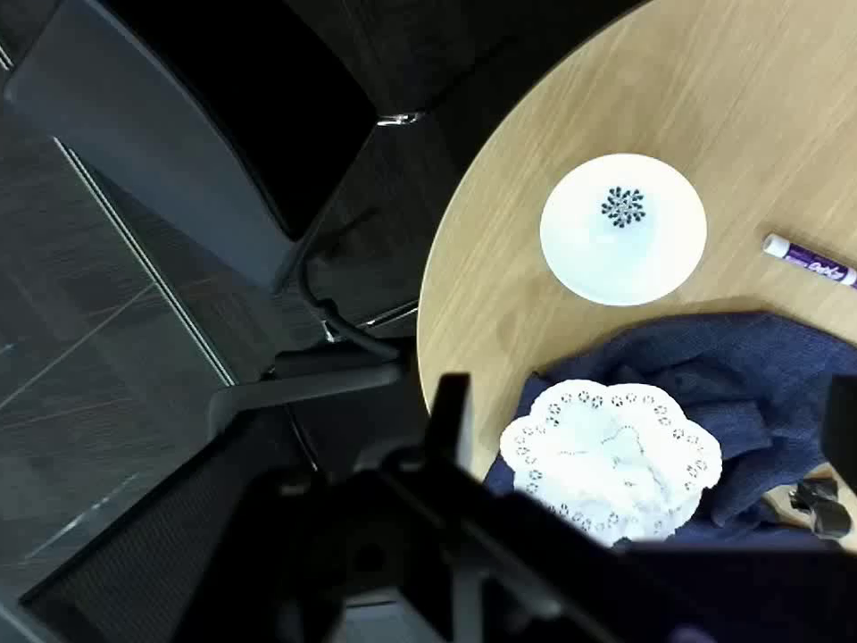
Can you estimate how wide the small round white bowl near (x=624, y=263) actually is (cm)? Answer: 14.6
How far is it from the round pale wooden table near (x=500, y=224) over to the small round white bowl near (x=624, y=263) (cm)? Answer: 13.0
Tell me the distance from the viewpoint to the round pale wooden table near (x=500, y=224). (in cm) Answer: 66.2
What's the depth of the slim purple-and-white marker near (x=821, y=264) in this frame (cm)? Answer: 62.1
